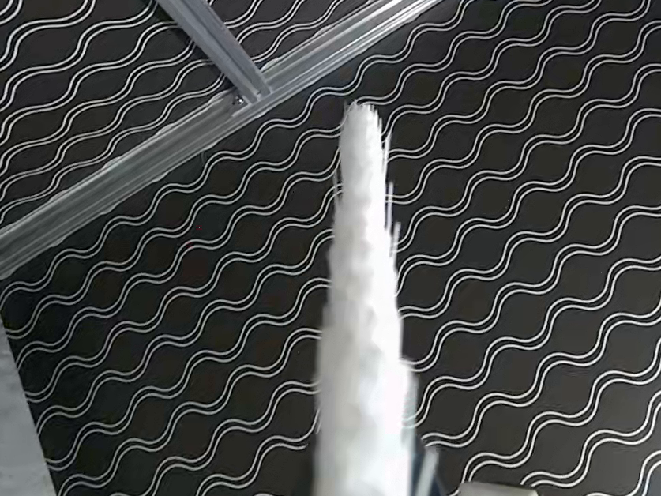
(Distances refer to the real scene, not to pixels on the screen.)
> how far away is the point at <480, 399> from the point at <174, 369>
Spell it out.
Thirty-seven centimetres
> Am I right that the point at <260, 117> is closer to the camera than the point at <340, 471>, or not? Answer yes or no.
No
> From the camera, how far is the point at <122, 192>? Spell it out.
Seventy-four centimetres
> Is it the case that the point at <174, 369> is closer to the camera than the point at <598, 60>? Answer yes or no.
No
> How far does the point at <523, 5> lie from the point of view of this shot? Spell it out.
Sixty-four centimetres
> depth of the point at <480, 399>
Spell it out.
Sixty centimetres
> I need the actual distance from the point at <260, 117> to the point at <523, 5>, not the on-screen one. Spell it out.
Thirty-eight centimetres
